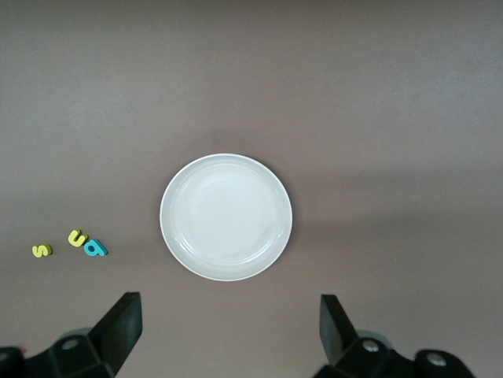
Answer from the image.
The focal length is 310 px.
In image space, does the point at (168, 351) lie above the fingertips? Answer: no
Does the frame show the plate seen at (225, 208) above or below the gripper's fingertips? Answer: above
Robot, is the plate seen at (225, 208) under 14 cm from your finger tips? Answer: no
